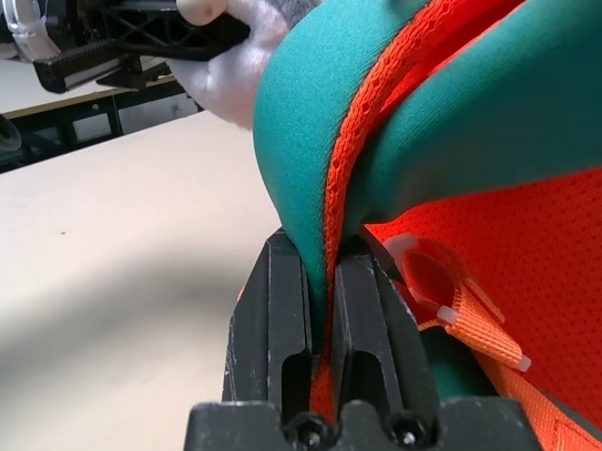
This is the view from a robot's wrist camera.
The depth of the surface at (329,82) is 0.09 m.
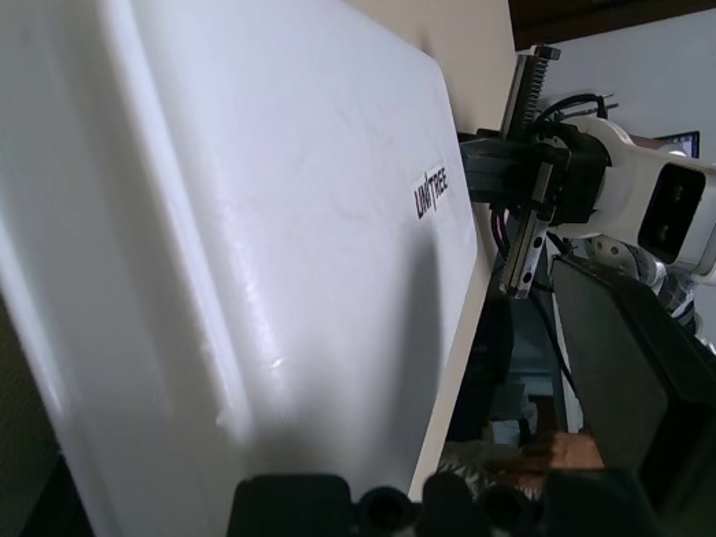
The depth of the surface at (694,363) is 0.08 m.
